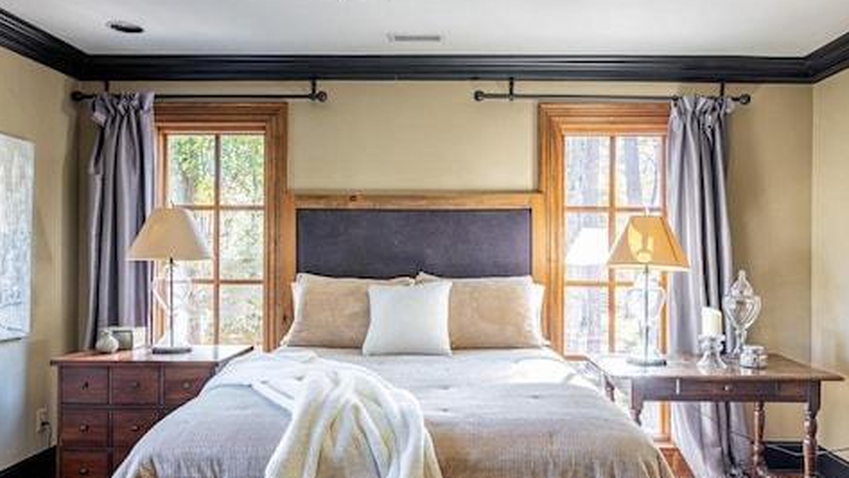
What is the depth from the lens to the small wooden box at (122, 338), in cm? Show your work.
Edges: (101, 332), (146, 332)
True size across the view ~ 24.9 cm
Size in pixels = 146 - 101 = 45 px
Focal length ~ 700 px
Depth = focal length * true size / size in pixels = 700 * 24.9 / 45 = 387.3 cm
